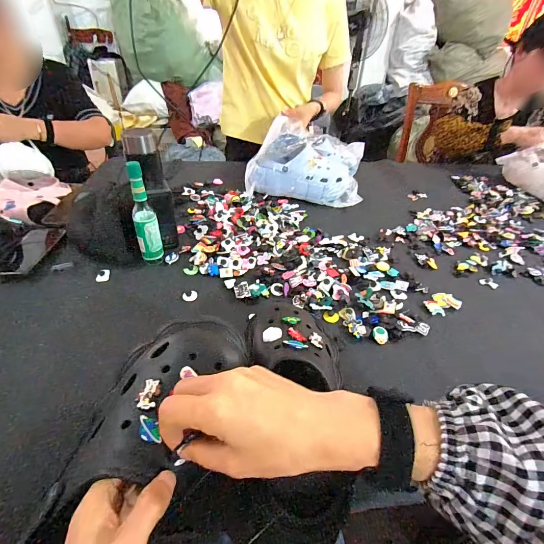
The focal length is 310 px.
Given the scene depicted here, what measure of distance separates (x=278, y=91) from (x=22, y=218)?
763 mm

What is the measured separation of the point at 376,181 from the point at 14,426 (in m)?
1.104

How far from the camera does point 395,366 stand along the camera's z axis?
0.452 m

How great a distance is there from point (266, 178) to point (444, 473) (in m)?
0.724

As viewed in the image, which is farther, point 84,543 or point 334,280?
point 334,280

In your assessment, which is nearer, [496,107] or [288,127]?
[288,127]

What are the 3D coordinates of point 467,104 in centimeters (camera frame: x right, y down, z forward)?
(69.7, -59.7, 113.0)

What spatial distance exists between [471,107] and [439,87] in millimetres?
478

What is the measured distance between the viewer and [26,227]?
0.664 m

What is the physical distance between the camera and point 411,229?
0.750 metres

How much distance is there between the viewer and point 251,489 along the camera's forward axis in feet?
1.900

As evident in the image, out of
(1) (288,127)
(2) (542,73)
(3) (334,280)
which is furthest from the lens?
(2) (542,73)

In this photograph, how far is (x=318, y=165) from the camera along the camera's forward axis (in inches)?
31.89

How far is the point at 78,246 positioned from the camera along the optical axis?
60.7 cm

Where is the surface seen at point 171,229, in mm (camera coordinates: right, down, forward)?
(-198, -83, 620)

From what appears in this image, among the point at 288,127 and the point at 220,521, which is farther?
the point at 288,127

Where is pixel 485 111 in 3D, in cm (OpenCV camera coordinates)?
(82.8, -62.0, 122.8)

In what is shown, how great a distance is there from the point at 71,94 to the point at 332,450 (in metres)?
1.370

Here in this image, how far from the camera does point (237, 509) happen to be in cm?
55.3

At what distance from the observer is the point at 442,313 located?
536 millimetres

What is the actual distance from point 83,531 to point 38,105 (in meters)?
1.293

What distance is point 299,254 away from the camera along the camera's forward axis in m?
0.638

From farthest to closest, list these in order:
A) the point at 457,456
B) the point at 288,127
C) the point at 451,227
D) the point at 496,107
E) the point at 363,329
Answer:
1. the point at 496,107
2. the point at 288,127
3. the point at 451,227
4. the point at 363,329
5. the point at 457,456
